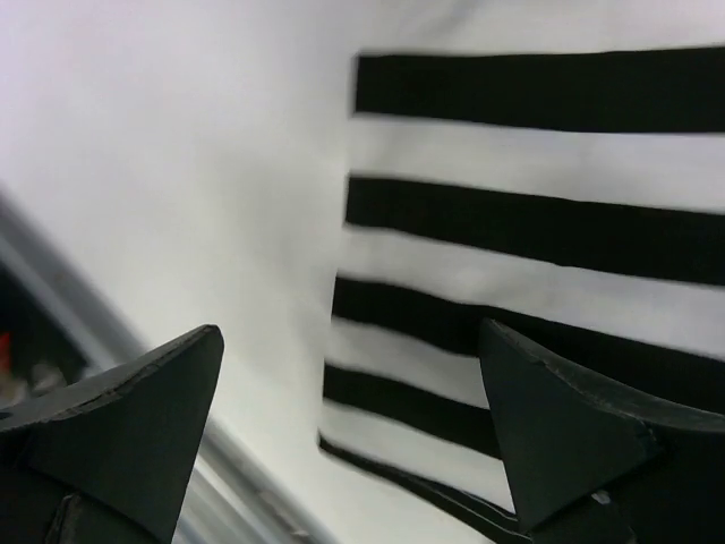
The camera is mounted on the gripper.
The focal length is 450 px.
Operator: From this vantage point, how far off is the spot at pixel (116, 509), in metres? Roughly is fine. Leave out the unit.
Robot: 0.08
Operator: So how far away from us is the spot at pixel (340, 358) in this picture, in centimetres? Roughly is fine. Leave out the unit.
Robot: 17
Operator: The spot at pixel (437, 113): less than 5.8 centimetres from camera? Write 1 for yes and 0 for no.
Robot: 0
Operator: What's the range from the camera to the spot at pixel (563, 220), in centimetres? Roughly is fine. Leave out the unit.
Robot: 12
